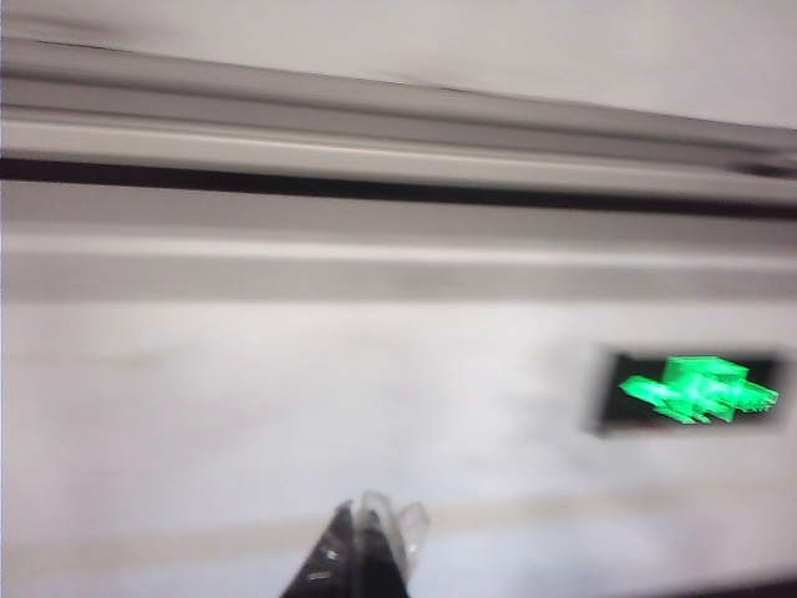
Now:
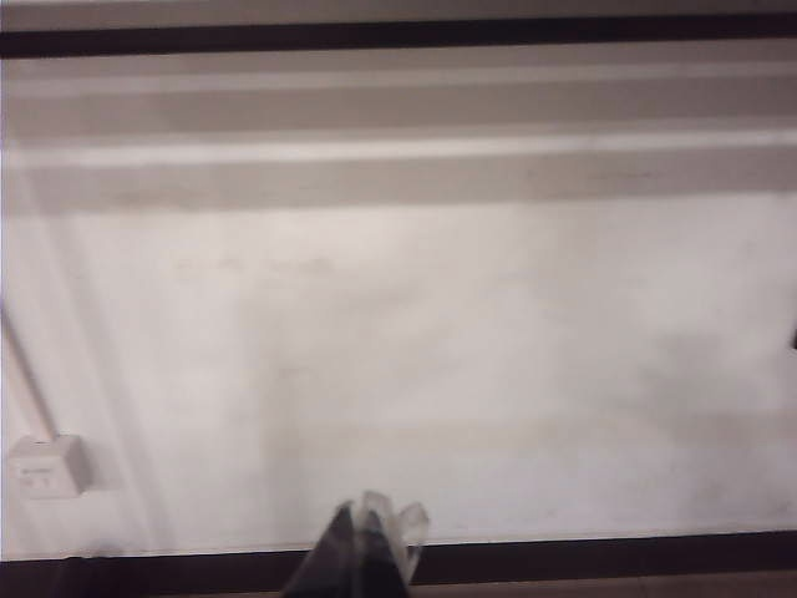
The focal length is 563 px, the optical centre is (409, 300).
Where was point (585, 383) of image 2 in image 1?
[420, 475]
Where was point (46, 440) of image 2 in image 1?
out of view
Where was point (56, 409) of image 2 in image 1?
out of view
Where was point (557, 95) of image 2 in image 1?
[392, 214]
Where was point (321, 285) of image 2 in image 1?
[152, 383]
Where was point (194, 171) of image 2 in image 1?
[13, 261]
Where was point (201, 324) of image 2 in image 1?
[5, 424]
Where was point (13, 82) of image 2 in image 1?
out of view
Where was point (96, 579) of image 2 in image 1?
out of view
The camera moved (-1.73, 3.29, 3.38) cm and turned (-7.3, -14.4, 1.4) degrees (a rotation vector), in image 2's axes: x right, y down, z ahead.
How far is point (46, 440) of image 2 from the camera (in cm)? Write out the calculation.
Match in image 1: out of view, so can't triangulate
Depth ≈ 85.7 cm
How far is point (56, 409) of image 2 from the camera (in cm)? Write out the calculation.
Match in image 1: out of view, so can't triangulate
Depth ≈ 83.5 cm
